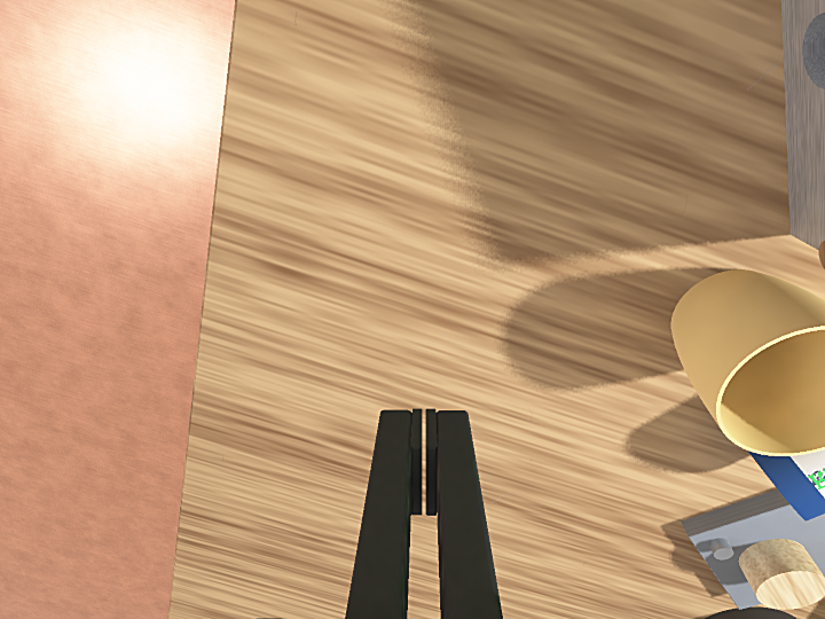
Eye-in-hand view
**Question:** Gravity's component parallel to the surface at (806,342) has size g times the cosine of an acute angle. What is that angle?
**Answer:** 9 deg

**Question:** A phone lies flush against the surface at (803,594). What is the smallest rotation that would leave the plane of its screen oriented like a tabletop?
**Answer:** 0 deg

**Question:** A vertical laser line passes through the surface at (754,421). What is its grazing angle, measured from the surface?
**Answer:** 2 deg

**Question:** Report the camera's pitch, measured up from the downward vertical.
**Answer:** 29 deg

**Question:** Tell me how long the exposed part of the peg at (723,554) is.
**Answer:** 0.8 cm

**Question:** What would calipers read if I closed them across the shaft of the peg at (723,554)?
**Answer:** 1.3 cm

